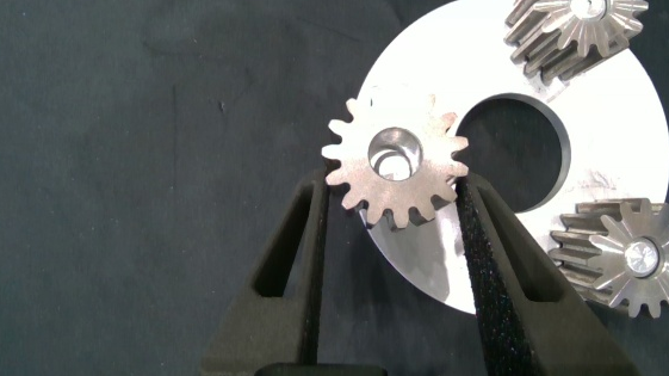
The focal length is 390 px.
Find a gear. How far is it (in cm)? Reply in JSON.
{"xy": [627, 264], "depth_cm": 13.7}
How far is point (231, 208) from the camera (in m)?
0.166
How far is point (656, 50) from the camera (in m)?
0.175
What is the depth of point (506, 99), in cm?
17.2
